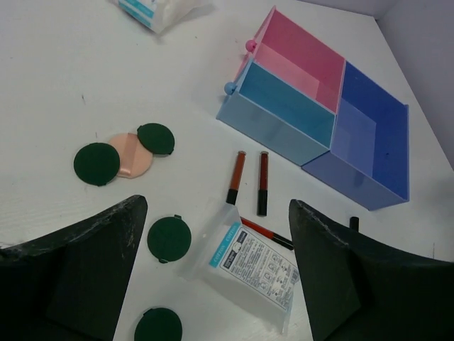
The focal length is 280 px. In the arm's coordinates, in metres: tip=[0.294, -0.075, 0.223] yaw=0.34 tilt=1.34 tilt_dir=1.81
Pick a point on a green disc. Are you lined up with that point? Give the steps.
Green disc: at (96, 161)
Going straight down, the gripper lands at: (147, 257)
Gap right in the image ≈ -0.074 m
Gap up in the image ≈ 0.102 m
Image right, in the arm's axes = (cos(yaw), sin(yaw)) = (cos(0.34), sin(0.34)) = (0.943, 0.333)
Image up, in the arm's axes = (-sin(yaw), cos(yaw)) = (-0.333, 0.943)
Move = gap right · image right + gap up · image up = -0.074 · (0.943, 0.333) + 0.102 · (-0.333, 0.943) = (-0.104, 0.072) m
Target = tip + move = (0.294, -0.075) + (-0.104, 0.072) = (0.190, -0.003) m
Length of the move = √((-0.104)² + 0.072²) = 0.126 m
Lined up (within 0.02 m)? 0.126 ≥ 0.02, so no
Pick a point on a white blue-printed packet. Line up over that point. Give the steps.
White blue-printed packet: at (237, 261)
Going straight down, the gripper lands at: (147, 257)
Gap right in the image ≈ 0.096 m
Gap up in the image ≈ -0.003 m
Image right, in the arm's axes = (cos(yaw), sin(yaw)) = (cos(0.34), sin(0.34)) = (0.943, 0.333)
Image up, in the arm's axes = (-sin(yaw), cos(yaw)) = (-0.333, 0.943)
Move = gap right · image right + gap up · image up = 0.096 · (0.943, 0.333) + (-0.003) · (-0.333, 0.943) = (0.092, 0.029) m
Target = tip + move = (0.294, -0.075) + (0.092, 0.029) = (0.386, -0.046) m
Length of the move = √(0.092² + 0.029²) = 0.096 m
Lined up before the move (within 0.02 m)? 0.096 ≥ 0.02, so no
